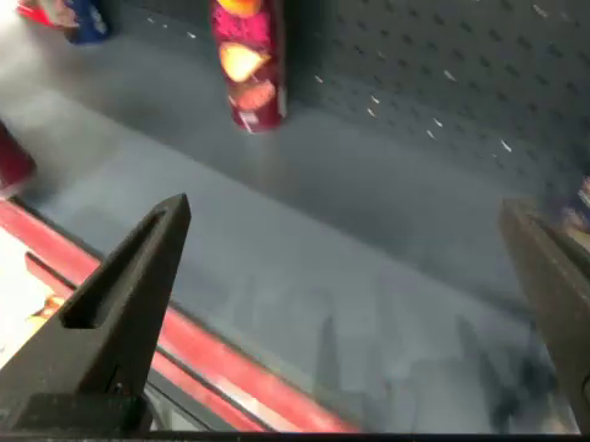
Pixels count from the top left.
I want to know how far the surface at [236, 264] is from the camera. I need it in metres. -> Somewhere near 0.362 m.
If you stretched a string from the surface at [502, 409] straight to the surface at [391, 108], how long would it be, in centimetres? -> Straight line: 30.9 cm.
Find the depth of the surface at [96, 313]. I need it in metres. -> Depth: 0.086 m.
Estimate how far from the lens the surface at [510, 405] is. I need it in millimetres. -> Estimated at 282 mm.
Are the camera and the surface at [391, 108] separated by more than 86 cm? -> no
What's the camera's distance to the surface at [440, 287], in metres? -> Its depth is about 0.336 m.
